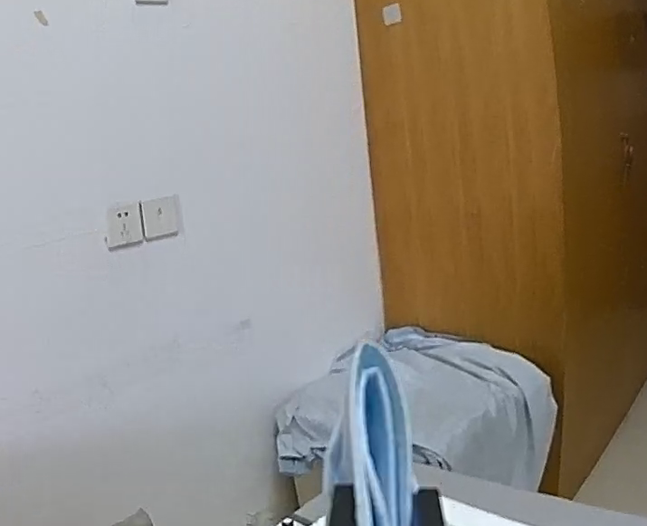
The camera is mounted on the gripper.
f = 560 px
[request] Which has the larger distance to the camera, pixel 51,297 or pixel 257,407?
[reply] pixel 257,407
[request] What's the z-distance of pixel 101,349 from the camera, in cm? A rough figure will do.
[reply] 106
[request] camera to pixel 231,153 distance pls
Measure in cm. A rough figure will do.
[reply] 128
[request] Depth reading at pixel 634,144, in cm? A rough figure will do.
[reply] 186
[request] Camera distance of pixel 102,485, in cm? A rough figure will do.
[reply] 105
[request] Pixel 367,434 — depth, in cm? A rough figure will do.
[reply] 11
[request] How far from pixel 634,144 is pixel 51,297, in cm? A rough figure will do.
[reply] 199
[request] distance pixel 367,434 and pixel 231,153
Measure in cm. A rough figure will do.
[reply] 123
